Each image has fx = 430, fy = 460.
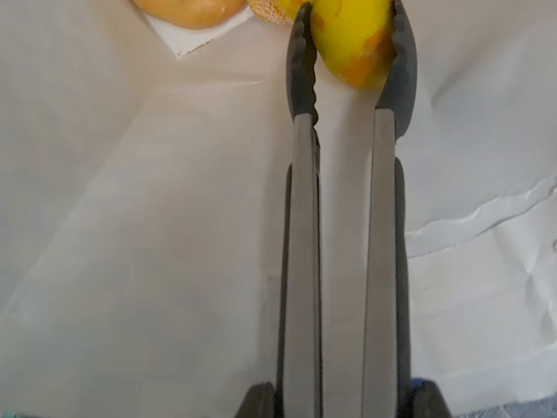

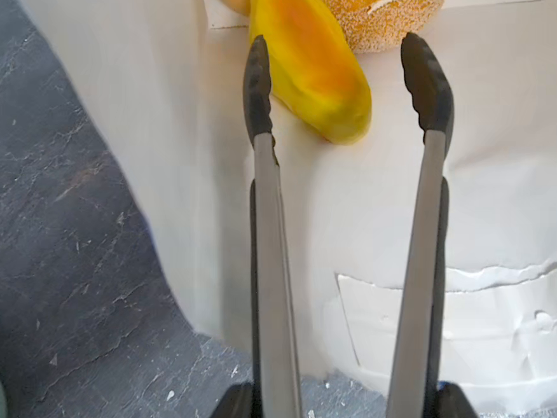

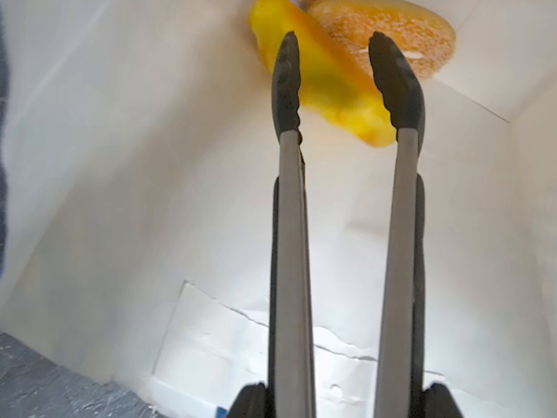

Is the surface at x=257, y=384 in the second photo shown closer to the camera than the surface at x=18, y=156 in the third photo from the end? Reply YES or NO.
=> YES.
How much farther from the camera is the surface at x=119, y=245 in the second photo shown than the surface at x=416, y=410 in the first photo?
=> 9.0 inches.
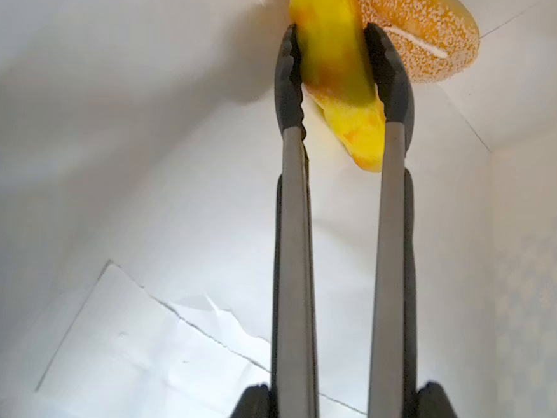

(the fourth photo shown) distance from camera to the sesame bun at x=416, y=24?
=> Approx. 7.4 inches.
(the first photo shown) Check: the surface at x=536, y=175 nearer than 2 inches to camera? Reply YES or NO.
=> NO.
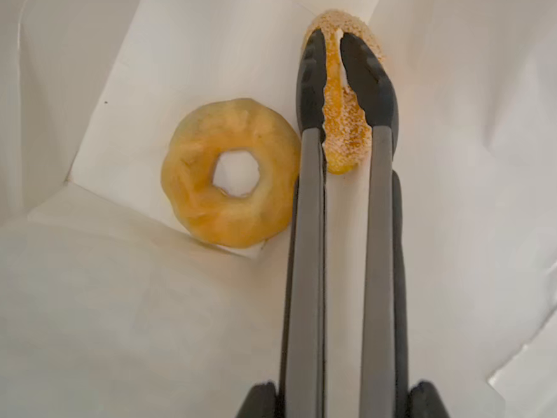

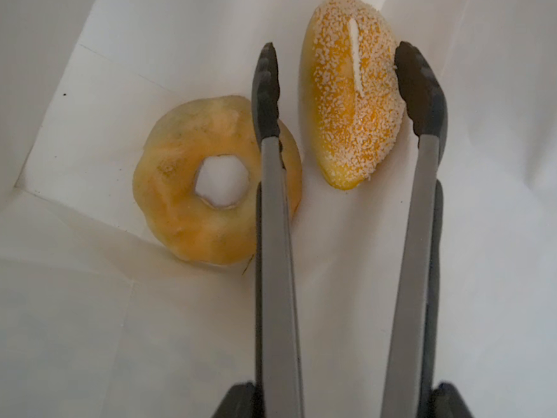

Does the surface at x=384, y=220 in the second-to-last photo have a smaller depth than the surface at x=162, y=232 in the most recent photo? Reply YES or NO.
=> YES.
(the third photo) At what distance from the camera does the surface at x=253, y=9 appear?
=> Approx. 9.6 inches.
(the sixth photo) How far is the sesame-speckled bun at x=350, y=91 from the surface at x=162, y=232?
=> Approx. 4.9 inches.
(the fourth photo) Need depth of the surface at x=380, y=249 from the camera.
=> Approx. 3.9 inches.
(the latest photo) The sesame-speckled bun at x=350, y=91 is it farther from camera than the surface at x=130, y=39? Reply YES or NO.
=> NO.
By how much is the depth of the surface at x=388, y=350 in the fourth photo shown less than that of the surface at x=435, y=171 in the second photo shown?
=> 0.9 inches.
